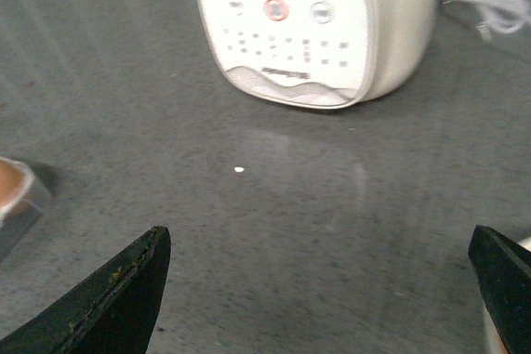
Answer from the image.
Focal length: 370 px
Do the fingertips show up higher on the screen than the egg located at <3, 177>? No.
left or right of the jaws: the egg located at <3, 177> Left.
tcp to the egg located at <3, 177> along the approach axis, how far ~0.167 m.
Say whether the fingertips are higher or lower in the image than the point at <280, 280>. Higher.
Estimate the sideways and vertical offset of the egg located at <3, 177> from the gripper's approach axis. Left 0.230 m, then down 0.093 m.
